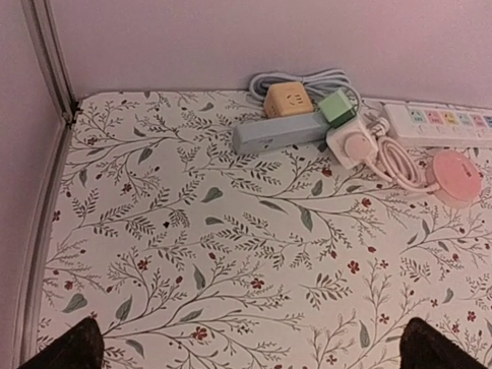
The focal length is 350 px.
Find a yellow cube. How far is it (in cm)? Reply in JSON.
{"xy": [287, 99], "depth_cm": 50.8}
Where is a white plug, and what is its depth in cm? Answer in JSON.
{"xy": [353, 141], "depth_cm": 45.3}
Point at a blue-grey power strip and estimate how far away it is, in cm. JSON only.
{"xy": [280, 131], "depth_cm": 48.7}
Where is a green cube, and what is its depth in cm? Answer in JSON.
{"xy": [336, 108], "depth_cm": 47.8}
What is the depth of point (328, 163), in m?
0.521
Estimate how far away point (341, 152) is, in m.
0.476
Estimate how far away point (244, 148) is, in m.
0.490
